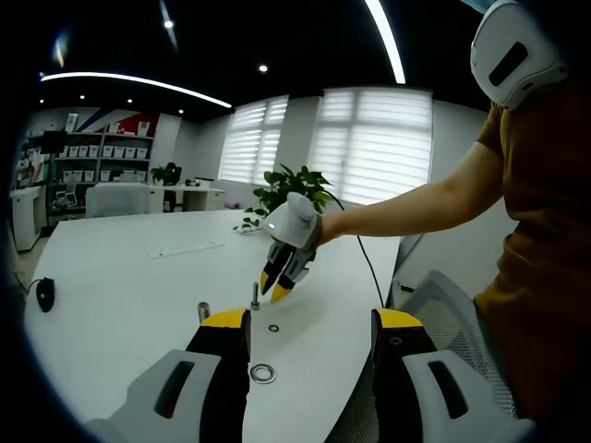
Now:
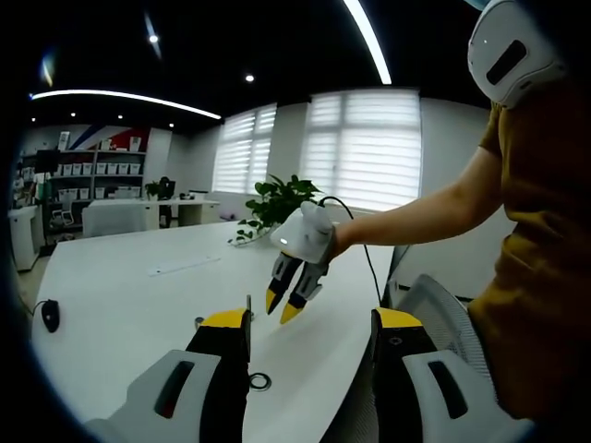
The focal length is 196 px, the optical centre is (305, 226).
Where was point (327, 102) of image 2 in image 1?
[339, 98]
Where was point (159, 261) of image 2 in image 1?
[162, 244]
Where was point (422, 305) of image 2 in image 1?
[431, 299]
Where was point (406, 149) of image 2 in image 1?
[417, 149]
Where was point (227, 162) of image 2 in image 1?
[235, 151]
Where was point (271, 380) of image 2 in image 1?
[276, 372]
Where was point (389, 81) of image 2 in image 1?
[403, 81]
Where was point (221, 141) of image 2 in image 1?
[230, 130]
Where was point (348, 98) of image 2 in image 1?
[361, 95]
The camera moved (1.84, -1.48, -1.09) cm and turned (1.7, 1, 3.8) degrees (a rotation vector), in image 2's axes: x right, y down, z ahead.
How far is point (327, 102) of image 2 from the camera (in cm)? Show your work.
In image 1: (339, 98)
Lens distortion: too large to triangulate
Depth ~ 256.3 cm
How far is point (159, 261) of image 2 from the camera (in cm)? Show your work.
In image 1: (162, 244)
Lens distortion: too large to triangulate
Depth ~ 54.8 cm
